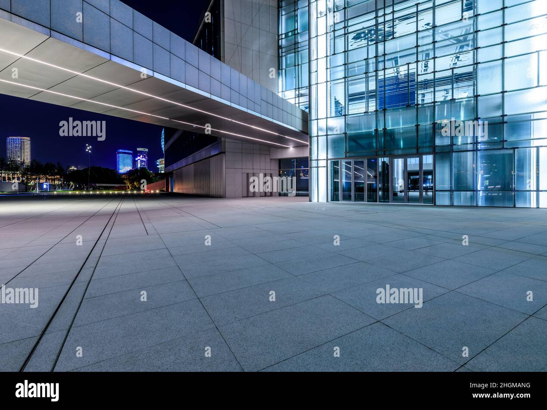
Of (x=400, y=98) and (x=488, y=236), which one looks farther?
(x=400, y=98)

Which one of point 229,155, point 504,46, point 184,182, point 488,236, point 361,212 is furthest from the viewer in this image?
point 184,182

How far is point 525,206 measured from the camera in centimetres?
2037

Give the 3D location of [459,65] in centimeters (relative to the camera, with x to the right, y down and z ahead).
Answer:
(1407, -1055, 2223)

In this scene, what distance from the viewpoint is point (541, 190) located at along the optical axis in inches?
783

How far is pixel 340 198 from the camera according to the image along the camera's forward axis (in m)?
27.5

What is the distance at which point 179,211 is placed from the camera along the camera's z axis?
62.2 feet

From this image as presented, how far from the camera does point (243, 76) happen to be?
873 inches

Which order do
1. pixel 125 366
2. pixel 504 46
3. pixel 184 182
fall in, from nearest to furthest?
pixel 125 366 < pixel 504 46 < pixel 184 182

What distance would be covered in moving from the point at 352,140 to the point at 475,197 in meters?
10.6

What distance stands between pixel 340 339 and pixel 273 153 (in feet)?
128

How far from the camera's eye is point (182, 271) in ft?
19.0

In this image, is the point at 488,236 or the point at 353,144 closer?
the point at 488,236

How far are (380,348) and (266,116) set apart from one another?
23915 millimetres

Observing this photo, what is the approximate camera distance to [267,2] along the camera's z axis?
122 ft

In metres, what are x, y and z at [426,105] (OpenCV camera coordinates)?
(12.11, -7.89, 23.27)

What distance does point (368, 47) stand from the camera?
85.6 ft

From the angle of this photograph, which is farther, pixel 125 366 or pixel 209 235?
pixel 209 235

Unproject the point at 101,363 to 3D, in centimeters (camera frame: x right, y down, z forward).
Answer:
(-164, 151, 279)

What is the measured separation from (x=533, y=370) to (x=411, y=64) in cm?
2658

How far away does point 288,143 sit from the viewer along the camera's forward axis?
124 feet

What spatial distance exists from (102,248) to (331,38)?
92.5 feet

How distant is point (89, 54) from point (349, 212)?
14.9m
